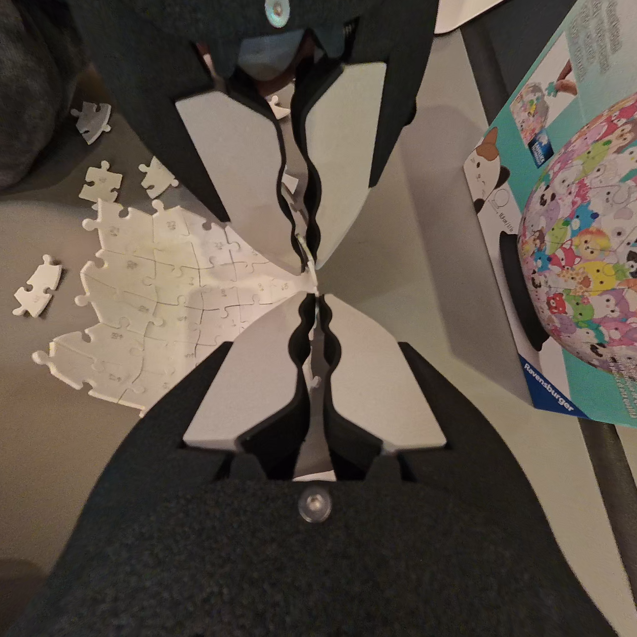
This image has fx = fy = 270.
> distance camera point x=107, y=394
About 0.125 metres from the camera.
> What's the distance to point x=606, y=317 from the camera position?
The depth is 0.128 metres.
> Pick the nearer of point x=99, y=259 and point x=273, y=68.
Point x=273, y=68.
> How far away from the viewer does point x=93, y=208 sit?
0.206 metres or so.
> Of point x=275, y=525 and point x=391, y=177, which has the smaller depth?
That's point x=275, y=525.
> distance point x=107, y=394 and point x=391, y=177
It's about 0.235 metres.
